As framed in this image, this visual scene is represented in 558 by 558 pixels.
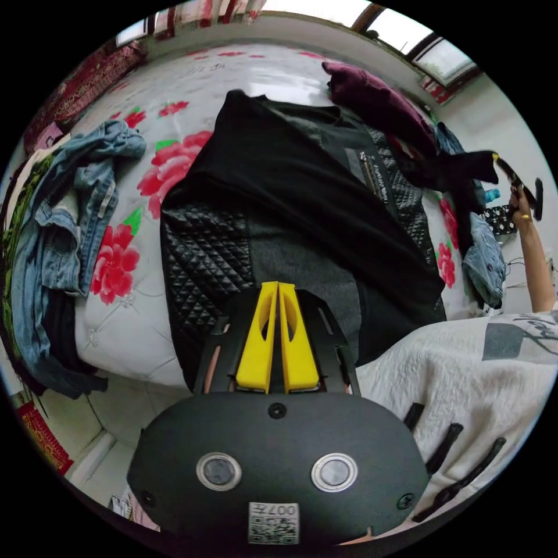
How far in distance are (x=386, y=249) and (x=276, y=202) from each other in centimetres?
18.7

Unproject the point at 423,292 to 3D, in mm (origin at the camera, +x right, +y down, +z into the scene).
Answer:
(274, 17, 242)

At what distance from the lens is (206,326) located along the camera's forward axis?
17.6 centimetres

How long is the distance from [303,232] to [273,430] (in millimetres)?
206

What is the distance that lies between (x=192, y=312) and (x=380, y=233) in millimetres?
291

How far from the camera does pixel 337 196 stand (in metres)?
0.216

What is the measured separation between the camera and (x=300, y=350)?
2.88 inches

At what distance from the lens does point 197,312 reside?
0.174 metres

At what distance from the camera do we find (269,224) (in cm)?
20.2

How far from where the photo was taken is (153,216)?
184mm

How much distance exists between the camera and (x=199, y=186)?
173 mm

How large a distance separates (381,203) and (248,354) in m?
0.310

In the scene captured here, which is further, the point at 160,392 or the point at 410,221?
the point at 410,221

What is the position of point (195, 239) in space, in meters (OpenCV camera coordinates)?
(-0.104, -0.053, 0.179)

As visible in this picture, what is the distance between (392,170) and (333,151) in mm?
161

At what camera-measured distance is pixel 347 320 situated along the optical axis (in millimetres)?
208

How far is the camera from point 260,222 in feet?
0.657

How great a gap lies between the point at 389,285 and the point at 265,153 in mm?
279

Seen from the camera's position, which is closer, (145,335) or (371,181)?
(145,335)

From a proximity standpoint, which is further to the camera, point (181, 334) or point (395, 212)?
point (395, 212)

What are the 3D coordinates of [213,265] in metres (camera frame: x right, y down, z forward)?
(-0.081, -0.022, 0.185)
